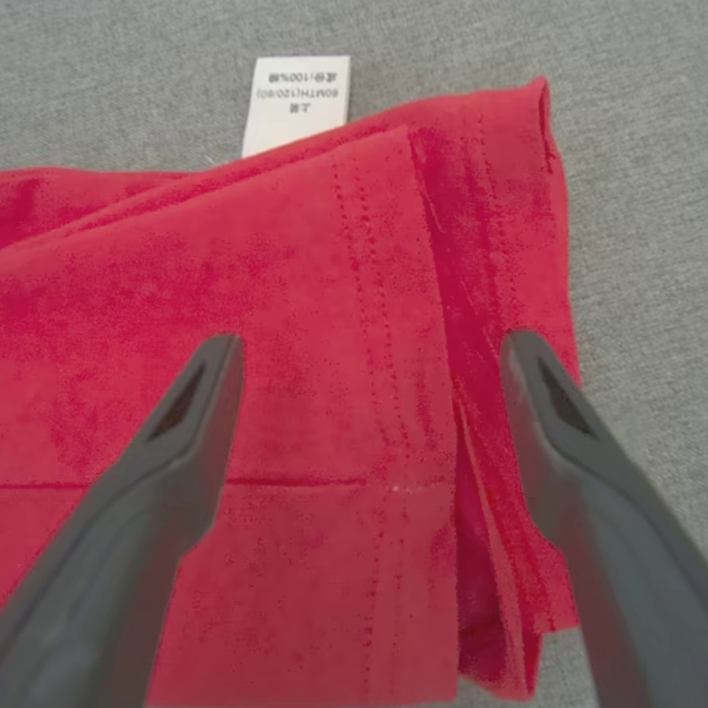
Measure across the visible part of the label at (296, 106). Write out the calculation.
True size ≈ 2.6 cm
Endpoints: (249, 106), (348, 106)
Size in the image = 348 − 249 = 99 px
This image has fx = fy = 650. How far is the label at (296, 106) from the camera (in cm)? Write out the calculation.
Distance from the camera = focal length × true size ÷ size in the image = 650 × 2.6 ÷ 99 = 17.1 cm
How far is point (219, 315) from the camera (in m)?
0.149
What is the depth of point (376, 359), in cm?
14.2
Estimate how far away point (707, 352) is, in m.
0.152
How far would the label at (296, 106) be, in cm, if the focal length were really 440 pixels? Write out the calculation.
Distance from the camera = focal length × true size ÷ size in the image = 440 × 2.6 ÷ 99 = 11.6 cm
